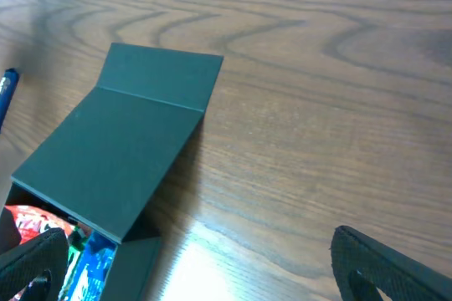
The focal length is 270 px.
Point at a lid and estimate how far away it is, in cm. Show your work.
Location: (95, 170)
Endpoints: (65, 210), (169, 50)
Size in the image = sqrt((169 - 65)^2 + (210 - 50)^2) = 191 px
Real size: about 25.4 cm
Distance = focal length * real size / size in the image = 270 * 25.4 / 191 = 35.9 cm
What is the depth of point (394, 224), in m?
0.247
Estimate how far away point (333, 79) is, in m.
0.293
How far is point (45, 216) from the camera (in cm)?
35.5
